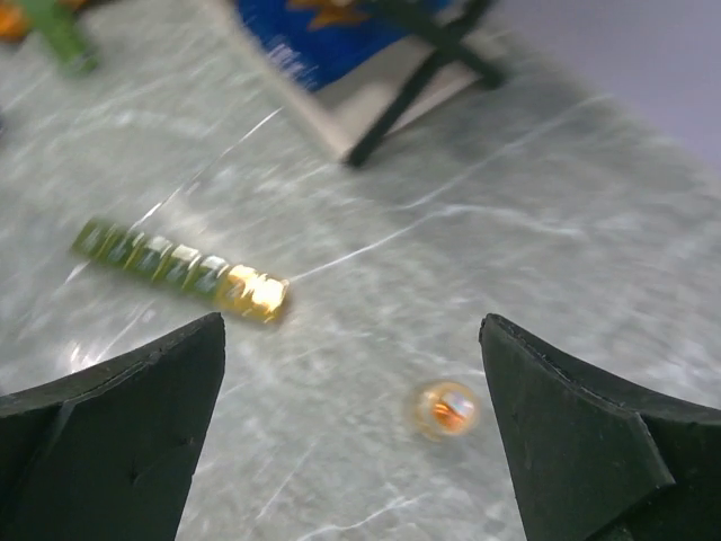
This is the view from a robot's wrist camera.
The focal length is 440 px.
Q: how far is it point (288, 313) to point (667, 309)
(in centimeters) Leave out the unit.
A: 40.3
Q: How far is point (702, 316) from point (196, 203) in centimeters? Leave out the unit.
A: 55.7
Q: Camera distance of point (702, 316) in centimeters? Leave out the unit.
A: 47.5
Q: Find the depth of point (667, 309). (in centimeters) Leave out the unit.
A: 47.4
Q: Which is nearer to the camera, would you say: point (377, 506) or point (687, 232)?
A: point (377, 506)
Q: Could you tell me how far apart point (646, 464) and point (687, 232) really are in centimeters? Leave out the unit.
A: 56.2
